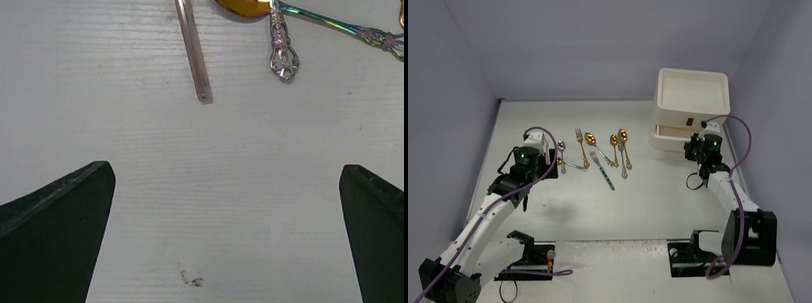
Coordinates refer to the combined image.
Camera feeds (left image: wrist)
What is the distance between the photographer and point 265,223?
0.299 metres

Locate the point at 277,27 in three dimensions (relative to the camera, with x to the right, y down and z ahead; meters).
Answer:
(0.052, -0.087, 0.293)

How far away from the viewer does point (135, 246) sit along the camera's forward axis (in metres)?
0.305

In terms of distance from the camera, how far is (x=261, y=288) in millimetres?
300

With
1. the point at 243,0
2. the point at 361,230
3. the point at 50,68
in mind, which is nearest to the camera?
the point at 361,230

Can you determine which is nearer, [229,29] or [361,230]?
[361,230]

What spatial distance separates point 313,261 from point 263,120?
10.4cm

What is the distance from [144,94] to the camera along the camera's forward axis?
0.302 m

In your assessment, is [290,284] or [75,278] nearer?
[75,278]

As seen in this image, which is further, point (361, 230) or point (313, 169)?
point (313, 169)

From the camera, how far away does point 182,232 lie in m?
0.303

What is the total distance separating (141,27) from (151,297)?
0.187 metres

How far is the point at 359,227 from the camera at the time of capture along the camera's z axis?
0.127 m

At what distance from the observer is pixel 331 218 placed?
11.65 inches

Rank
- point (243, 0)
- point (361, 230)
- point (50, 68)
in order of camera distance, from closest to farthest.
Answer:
1. point (361, 230)
2. point (243, 0)
3. point (50, 68)

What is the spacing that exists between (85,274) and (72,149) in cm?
18.7

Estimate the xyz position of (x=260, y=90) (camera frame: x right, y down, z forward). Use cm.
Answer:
(4.1, -4.2, 29.7)

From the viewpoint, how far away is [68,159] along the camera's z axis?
0.307m

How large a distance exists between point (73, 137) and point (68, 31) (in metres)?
0.074

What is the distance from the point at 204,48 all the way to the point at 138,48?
0.046m

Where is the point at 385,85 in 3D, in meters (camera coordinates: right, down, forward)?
(0.130, -0.047, 0.292)

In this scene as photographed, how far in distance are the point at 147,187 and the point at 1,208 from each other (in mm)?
199

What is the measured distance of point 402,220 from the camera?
93 millimetres
